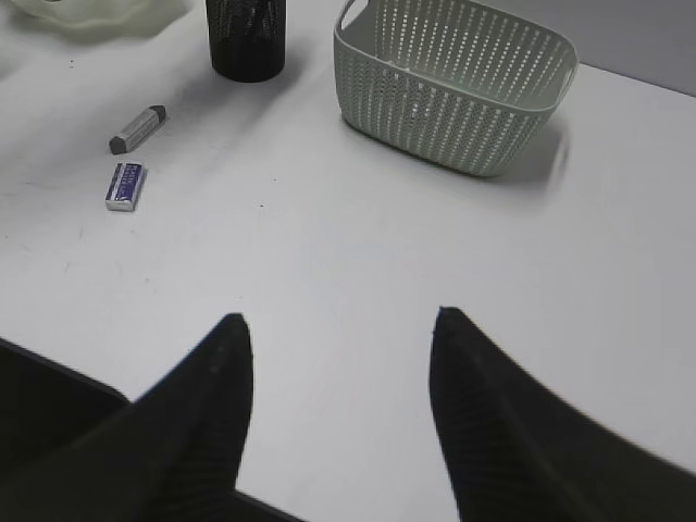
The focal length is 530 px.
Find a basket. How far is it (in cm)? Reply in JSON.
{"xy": [451, 88], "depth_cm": 42.7}
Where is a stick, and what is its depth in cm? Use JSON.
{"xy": [137, 129], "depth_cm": 47.2}
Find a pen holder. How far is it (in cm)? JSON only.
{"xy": [247, 45], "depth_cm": 52.6}
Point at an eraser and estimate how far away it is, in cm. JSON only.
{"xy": [126, 185], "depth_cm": 43.4}
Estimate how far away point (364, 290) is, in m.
0.41
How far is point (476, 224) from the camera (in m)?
0.46
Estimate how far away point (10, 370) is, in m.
0.34
